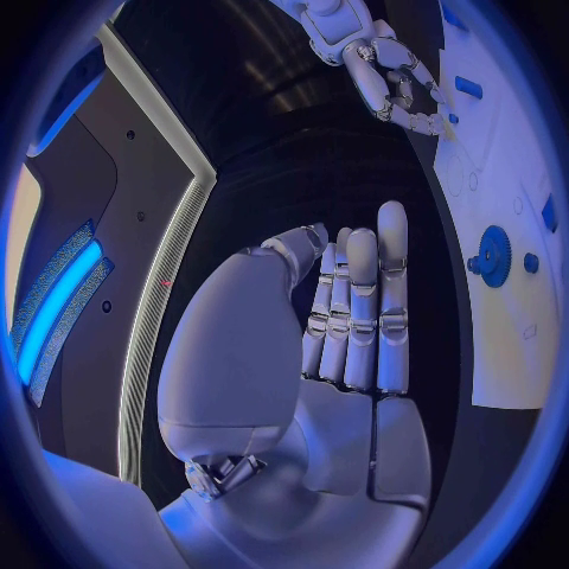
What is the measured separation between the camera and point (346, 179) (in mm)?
810

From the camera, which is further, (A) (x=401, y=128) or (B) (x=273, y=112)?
(B) (x=273, y=112)

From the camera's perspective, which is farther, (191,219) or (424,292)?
(191,219)

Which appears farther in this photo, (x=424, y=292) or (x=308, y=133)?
(x=308, y=133)

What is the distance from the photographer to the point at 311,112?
102.4 cm

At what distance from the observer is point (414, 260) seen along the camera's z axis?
1.824ft

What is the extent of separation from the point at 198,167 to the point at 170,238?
2.335 feet

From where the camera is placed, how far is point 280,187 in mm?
1010

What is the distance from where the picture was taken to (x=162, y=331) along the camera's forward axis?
1100 mm

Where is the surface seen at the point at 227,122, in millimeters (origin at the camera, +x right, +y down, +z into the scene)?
(-593, -1298, 1222)

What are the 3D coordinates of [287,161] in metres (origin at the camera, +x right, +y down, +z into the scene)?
(0.007, -0.736, 1.064)

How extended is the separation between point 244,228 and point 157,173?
3.424 feet

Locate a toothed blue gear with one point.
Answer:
[493,254]

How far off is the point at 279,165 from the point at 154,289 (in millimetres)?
1287

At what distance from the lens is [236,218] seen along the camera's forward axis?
3.645ft

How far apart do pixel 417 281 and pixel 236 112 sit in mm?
1721

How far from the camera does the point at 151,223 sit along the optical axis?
3.434ft

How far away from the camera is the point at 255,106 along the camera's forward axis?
3.404 feet
